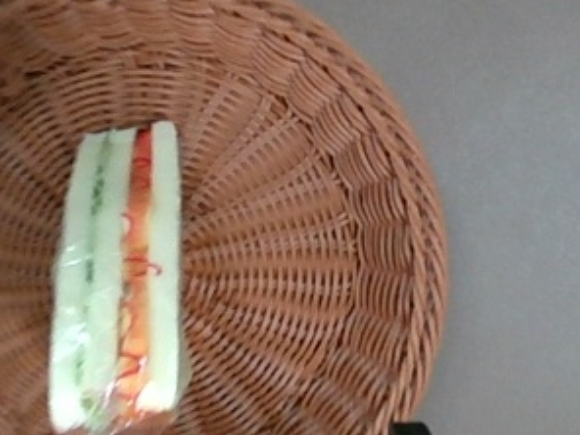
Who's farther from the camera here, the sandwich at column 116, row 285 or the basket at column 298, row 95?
the basket
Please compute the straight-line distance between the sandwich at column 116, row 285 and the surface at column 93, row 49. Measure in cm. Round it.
about 13 centimeters
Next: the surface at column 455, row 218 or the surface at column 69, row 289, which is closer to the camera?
the surface at column 69, row 289
